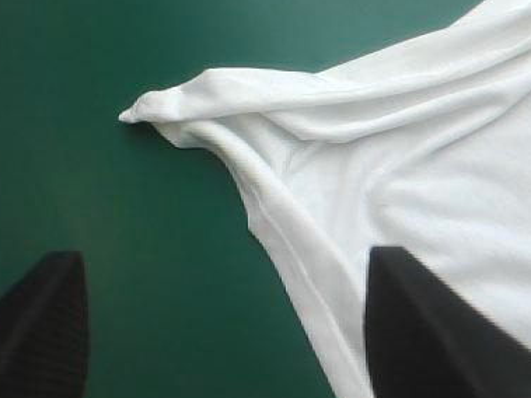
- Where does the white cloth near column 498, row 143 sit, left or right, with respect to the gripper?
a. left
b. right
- b
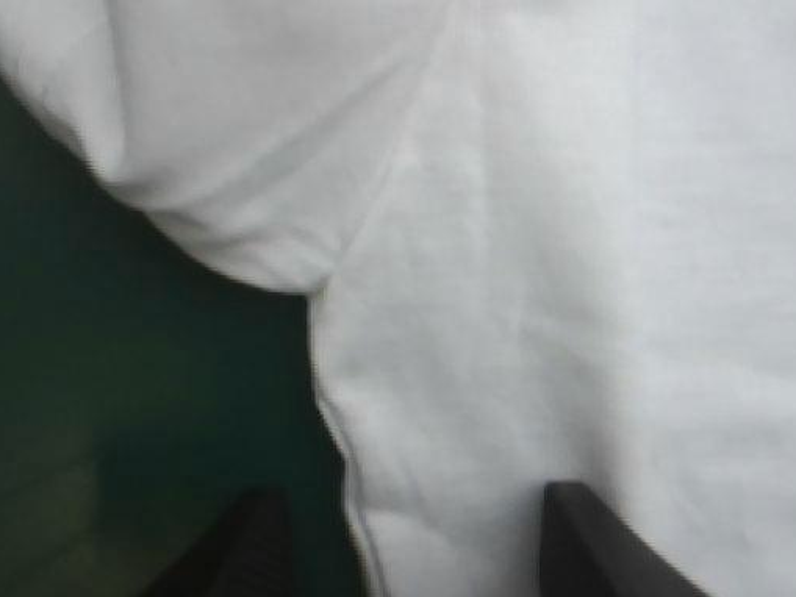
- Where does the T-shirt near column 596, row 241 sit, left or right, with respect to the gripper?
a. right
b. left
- a
